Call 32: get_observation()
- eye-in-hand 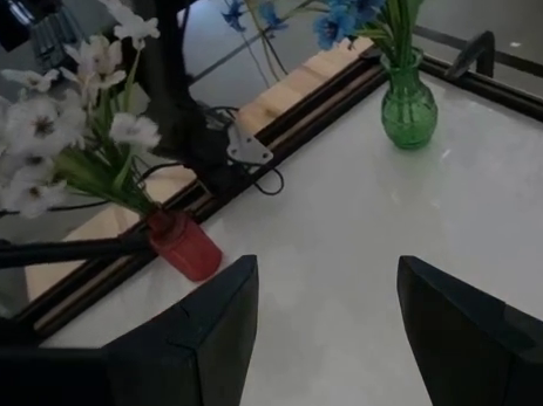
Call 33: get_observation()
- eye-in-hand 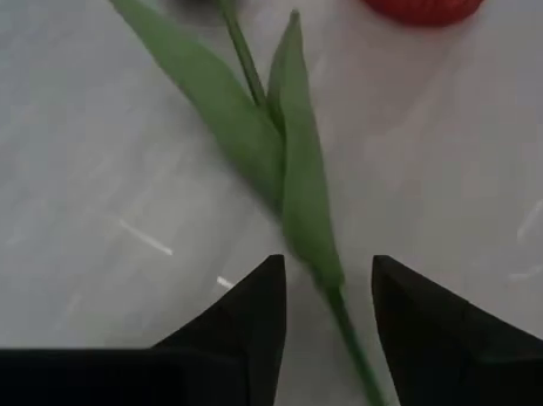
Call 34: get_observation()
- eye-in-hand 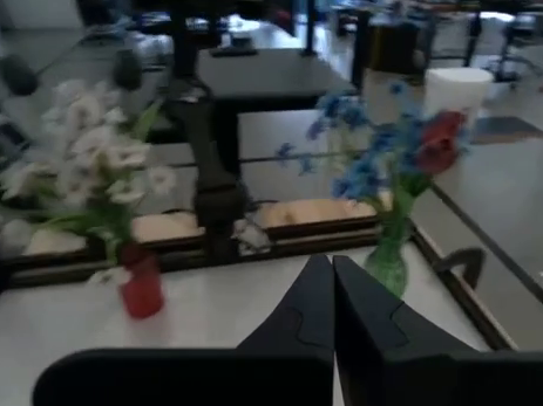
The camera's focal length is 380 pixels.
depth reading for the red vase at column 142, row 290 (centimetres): 55.8
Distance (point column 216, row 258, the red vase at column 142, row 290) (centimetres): 15.6
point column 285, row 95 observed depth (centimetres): 106.6
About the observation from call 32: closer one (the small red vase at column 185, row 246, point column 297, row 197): small red vase at column 185, row 246
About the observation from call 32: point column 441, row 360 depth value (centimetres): 7.9
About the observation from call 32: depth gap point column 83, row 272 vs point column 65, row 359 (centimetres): 56.2
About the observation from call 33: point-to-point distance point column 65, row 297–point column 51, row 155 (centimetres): 4.8
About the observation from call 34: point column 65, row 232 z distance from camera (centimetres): 42.0
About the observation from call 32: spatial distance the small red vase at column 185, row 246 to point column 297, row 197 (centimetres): 17.4
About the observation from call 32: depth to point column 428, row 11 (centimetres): 216.0
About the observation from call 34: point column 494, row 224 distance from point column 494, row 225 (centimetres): 1.4
